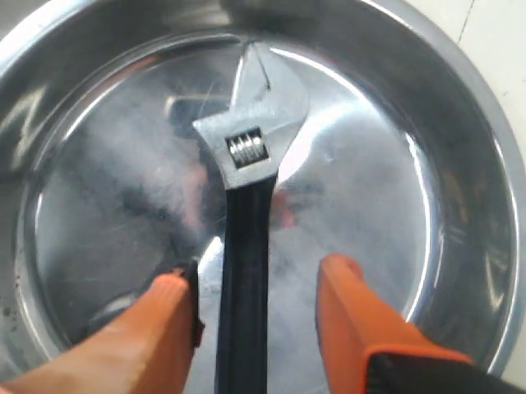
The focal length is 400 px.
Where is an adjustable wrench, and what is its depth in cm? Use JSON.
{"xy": [246, 157], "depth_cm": 17.6}
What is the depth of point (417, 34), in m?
0.147
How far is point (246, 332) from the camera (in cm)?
18.8
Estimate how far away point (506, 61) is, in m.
0.188
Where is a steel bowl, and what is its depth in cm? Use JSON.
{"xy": [485, 164], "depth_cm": 16.0}
